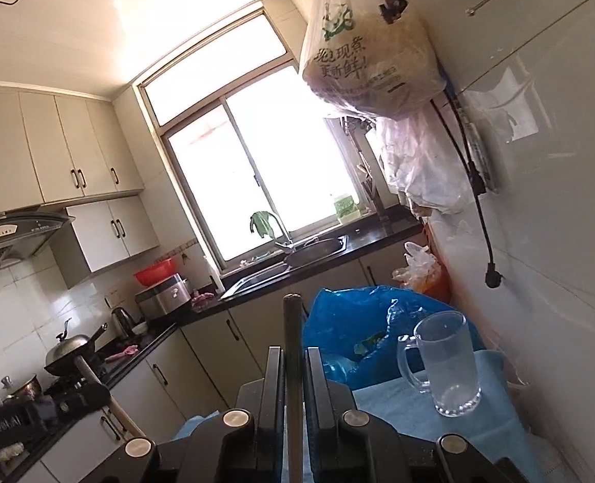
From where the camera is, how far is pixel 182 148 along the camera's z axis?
7.222 feet

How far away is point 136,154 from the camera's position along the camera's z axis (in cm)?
213.6

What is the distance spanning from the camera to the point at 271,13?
1817 mm

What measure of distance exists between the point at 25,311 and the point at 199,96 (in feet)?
6.086

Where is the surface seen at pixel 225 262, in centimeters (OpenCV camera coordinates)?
(-53.3, 15.4, 229.8)

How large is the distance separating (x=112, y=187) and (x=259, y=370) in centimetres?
151.9

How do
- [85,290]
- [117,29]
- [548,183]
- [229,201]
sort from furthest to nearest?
[229,201] > [85,290] > [117,29] > [548,183]

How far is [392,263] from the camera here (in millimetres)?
1435

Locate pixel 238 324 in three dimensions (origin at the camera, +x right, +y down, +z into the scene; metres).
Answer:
(-0.314, 0.445, 1.632)

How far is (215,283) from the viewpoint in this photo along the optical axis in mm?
1932

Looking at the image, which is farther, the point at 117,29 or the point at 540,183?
the point at 117,29

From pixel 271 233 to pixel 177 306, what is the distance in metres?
0.709

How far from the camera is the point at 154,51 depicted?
1855 millimetres

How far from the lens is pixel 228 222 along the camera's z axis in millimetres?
2252

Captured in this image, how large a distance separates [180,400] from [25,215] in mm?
1236

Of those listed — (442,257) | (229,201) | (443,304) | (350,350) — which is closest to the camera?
(443,304)

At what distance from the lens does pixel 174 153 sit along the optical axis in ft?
7.269

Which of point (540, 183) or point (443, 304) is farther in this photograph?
point (443, 304)

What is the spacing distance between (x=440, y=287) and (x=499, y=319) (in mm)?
534

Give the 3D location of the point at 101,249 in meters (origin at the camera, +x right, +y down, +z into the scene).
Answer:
(-1.184, 0.024, 1.653)

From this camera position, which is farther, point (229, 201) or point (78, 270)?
point (229, 201)

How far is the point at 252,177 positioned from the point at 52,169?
1324mm

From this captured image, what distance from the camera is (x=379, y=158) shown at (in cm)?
167.9
